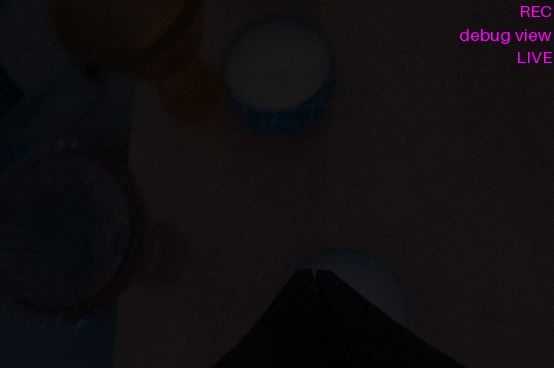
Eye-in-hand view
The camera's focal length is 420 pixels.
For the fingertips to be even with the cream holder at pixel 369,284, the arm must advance seven centimetres.
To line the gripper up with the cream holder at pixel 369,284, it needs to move three centimetres right.
